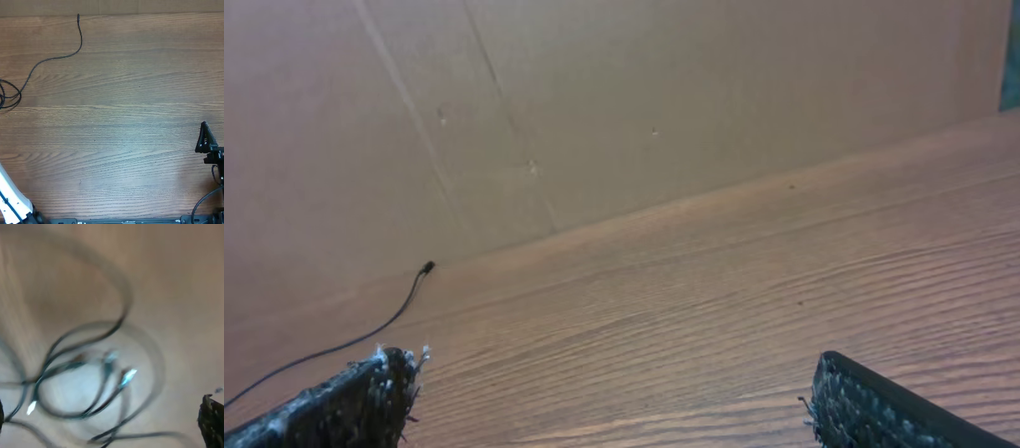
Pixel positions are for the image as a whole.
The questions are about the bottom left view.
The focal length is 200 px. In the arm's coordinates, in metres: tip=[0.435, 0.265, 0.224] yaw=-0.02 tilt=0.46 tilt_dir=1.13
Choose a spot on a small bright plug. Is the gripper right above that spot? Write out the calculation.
Small bright plug: pixel (127, 376)
Spot straight below the gripper: (72, 351)
Gap right in the image ≈ 0.094 m
Gap up in the image ≈ -0.044 m
Image right, in the arm's axes = (cos(yaw), sin(yaw)) = (cos(-0.02), sin(-0.02)) = (1.000, -0.020)
Image up, in the arm's axes = (-sin(yaw), cos(yaw)) = (0.020, 1.000)
Move = gap right × image right + gap up × image up = 0.094 × (1.000, -0.020) + (-0.044) × (0.020, 1.000) = (0.093, -0.046) m
New position = tip + move = (0.435, 0.265) + (0.093, -0.046) = (0.528, 0.219) m
Length of the move = √(0.093² + (-0.046)²) = 0.104 m
Lined up (within 0.02 m)? 0.104 ≥ 0.02, so no
